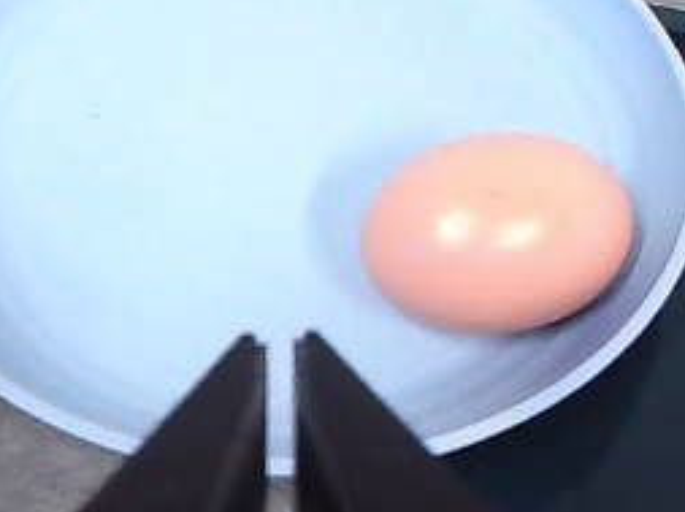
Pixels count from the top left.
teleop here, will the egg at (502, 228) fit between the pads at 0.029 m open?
no
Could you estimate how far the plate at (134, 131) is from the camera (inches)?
12.5 in
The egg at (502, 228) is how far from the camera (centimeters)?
25.5 cm
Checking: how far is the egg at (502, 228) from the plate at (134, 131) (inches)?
4.2 in
